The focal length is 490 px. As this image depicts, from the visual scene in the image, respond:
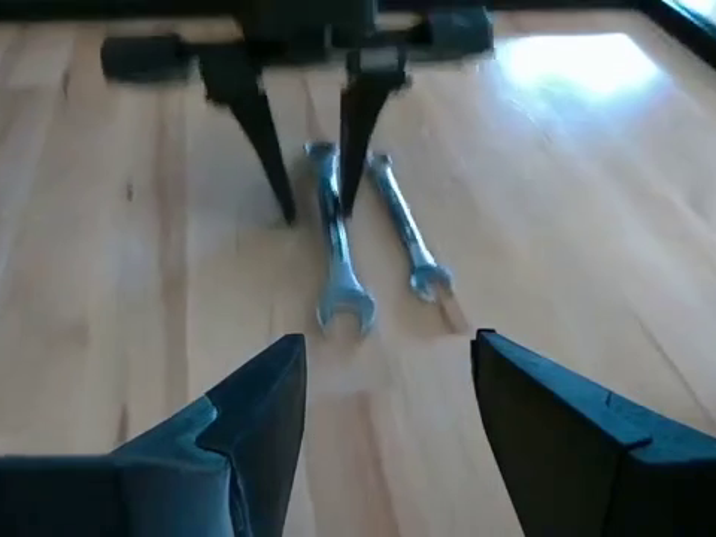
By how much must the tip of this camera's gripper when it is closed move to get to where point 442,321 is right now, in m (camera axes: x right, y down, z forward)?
(0.032, 0.007, 0.125)

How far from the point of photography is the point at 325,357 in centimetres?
21.6

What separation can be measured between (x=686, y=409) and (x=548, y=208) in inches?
5.11

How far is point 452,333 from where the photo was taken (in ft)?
0.76

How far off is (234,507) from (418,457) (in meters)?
0.14

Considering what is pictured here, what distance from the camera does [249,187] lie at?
28.3 centimetres

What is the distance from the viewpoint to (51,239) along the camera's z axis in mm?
245

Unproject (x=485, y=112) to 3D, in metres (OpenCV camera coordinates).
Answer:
(0.093, -0.114, 0.354)

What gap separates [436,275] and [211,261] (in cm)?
11.6

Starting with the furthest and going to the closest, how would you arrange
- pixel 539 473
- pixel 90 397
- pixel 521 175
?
pixel 521 175, pixel 90 397, pixel 539 473

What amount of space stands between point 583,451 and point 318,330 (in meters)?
0.17

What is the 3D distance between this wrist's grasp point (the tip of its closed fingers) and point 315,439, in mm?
100

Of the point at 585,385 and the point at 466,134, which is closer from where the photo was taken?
the point at 585,385

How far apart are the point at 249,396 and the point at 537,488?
48 millimetres

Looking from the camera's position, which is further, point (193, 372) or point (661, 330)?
point (661, 330)

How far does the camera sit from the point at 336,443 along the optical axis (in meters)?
0.19

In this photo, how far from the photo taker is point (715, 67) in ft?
1.41

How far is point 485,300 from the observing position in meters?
0.24

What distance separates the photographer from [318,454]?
0.19 meters

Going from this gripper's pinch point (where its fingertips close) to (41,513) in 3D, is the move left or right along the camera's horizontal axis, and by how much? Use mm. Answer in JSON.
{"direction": "left", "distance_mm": 32}

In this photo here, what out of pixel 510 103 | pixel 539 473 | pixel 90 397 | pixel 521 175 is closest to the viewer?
pixel 539 473

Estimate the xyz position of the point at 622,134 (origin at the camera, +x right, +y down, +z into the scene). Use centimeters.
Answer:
(19.1, -9.6, 35.0)

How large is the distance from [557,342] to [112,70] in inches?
9.45

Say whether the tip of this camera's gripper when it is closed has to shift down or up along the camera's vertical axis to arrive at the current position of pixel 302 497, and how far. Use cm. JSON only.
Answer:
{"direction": "down", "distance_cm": 6.6}

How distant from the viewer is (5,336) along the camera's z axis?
0.21 m

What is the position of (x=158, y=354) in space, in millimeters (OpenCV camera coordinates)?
(-88, 38, 210)

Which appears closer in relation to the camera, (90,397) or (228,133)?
(90,397)
